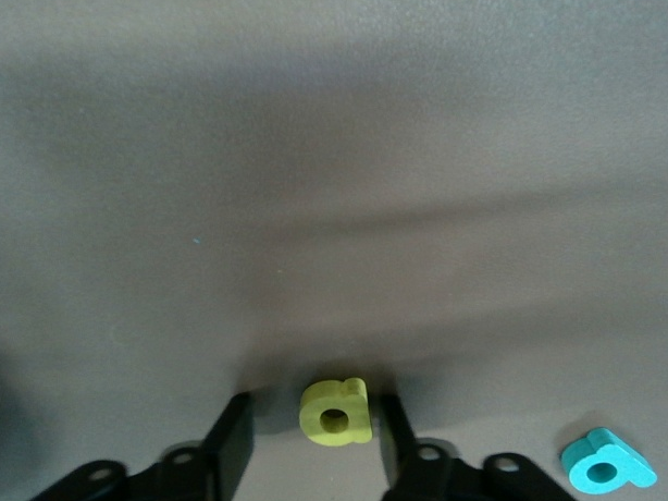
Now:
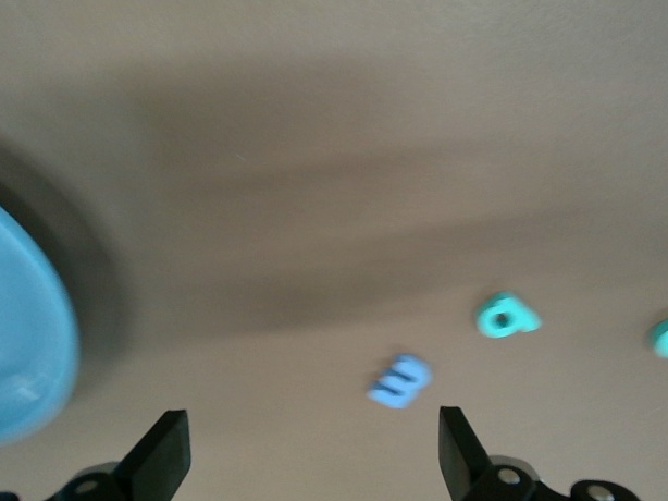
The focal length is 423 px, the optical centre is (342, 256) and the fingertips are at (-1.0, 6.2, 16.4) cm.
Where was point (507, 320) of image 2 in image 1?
[608, 472]
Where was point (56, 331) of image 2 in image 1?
out of view
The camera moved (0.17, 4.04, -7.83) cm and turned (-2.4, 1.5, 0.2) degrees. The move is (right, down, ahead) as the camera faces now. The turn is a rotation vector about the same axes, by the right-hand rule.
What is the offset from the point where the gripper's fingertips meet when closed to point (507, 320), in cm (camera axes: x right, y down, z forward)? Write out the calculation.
In image 1: (608, 472)
Lens distortion: small
Without the rotation = (608, 472) rotated by (2.4, -1.5, -0.2) degrees = (588, 446)
Parallax in y = 446 - 320 = 126 px
Pixels from centre = 446 - 256 = 190 px
Depth = (focal length × move down - pixels from centre × move ahead) / parallax = (423 × 4.04 - 190 × (-7.83)) / 126 = (1708.92 - (-1487.7)) / 126 = 3196.62 / 126 = 25.4 cm
Right of the camera = (x - centre x) × depth / focal length = (507 - 342) × 25.4 / 423 = 9.9 cm
Down from the camera = (y - centre y) × depth / focal length = (320 - 256) × 25.4 / 423 = 3.8 cm
Offset = (right, down, depth) - fingertips = (9.9, 3.8, 25.4) - (-1.0, 6.2, 16.4) = (10.9, -2.4, 9.0) cm
Between the fingers? no
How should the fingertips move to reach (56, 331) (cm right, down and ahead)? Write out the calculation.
In image 1: out of view, so can't triangulate
Depth ≈ 23.4 cm
Right of the camera ≈ -16.1 cm
Down from the camera ≈ 4.2 cm
Offset = (right, down, depth) - fingertips = (-16.1, 4.2, 23.4) - (-1.0, 6.2, 16.4) = (-15.1, -2.0, 7.0) cm
Between the fingers? no
